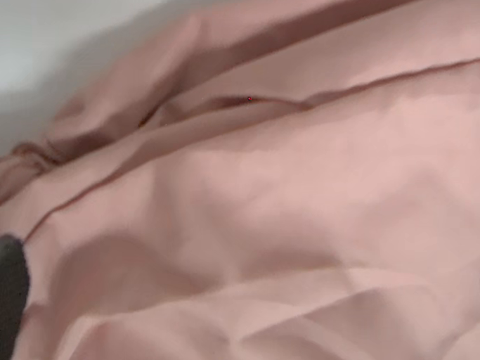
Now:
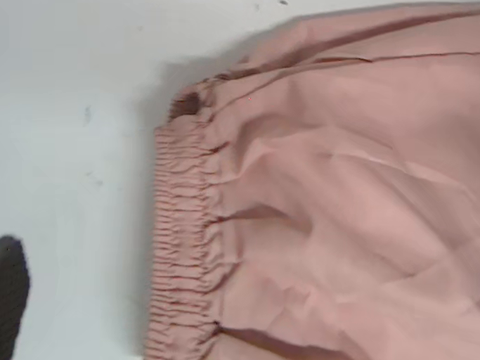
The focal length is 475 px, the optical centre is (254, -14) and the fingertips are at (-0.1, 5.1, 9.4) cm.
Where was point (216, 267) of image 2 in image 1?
out of view
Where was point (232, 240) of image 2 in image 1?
out of view
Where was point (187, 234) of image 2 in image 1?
out of view
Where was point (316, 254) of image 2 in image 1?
out of view
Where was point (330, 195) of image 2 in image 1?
out of view
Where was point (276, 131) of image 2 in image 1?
[127, 295]
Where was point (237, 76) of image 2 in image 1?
[56, 159]
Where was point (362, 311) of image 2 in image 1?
out of view
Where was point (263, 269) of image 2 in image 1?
out of view
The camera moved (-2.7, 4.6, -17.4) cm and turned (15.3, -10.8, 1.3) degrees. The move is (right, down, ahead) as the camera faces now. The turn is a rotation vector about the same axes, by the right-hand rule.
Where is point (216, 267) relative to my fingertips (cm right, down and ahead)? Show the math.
Same point in image 1: out of view, so can't triangulate
Estimated depth ~ 26.5 cm
Right of the camera ~ -2.1 cm
Down from the camera ~ 14.7 cm
Offset = (right, down, depth) - fingertips = (-2.1, 14.7, 26.5) - (-0.1, 5.1, 9.4) = (-2.0, 9.6, 17.1) cm
Between the fingers? no
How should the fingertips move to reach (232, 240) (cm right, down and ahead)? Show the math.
Same point in image 1: out of view, so can't triangulate
Estimated depth ~ 27.0 cm
Right of the camera ~ -1.2 cm
Down from the camera ~ 13.5 cm
Offset = (right, down, depth) - fingertips = (-1.2, 13.5, 27.0) - (-0.1, 5.1, 9.4) = (-1.1, 8.4, 17.6) cm
Between the fingers? no
